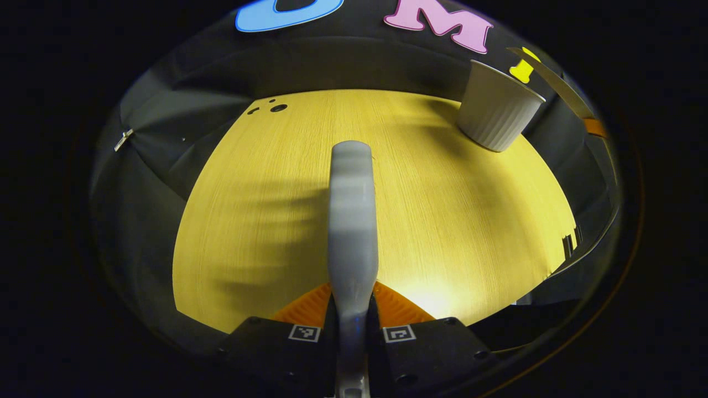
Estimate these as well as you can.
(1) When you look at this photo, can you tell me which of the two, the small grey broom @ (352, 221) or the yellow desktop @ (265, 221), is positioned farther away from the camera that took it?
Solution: yellow desktop
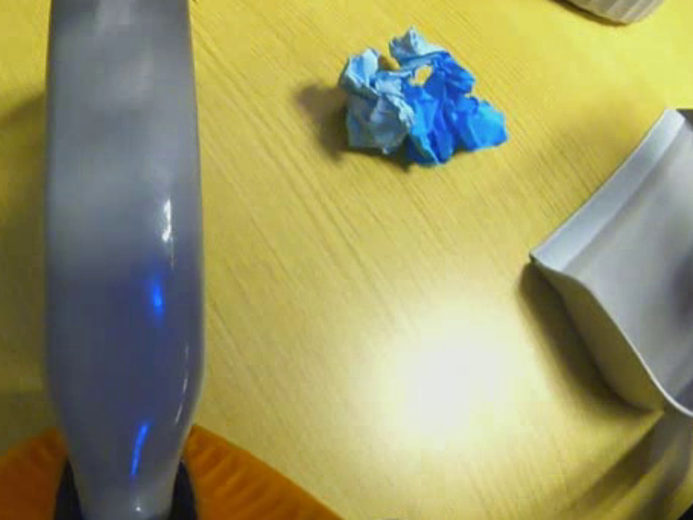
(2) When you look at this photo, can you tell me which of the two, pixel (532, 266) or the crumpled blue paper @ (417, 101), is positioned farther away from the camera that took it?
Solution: pixel (532, 266)
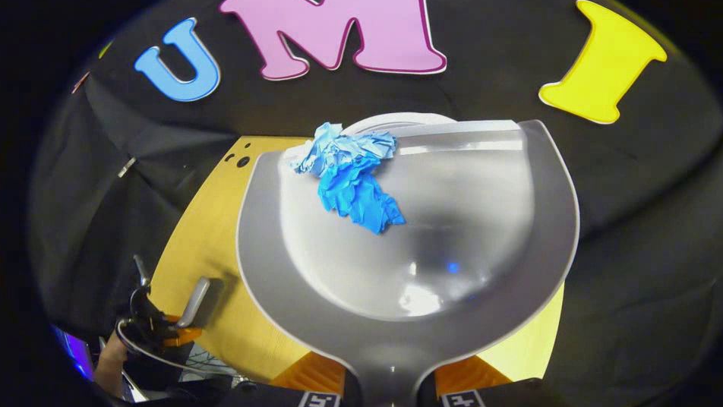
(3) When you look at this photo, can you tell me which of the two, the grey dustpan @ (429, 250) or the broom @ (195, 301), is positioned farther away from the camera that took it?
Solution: broom
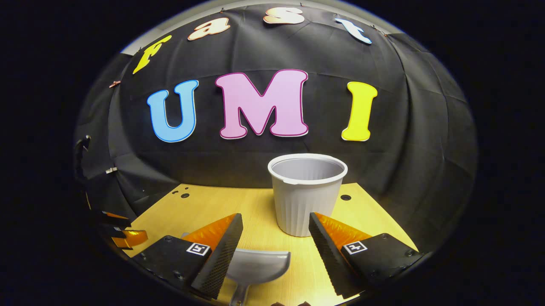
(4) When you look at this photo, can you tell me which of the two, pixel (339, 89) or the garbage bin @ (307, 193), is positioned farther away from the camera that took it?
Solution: pixel (339, 89)
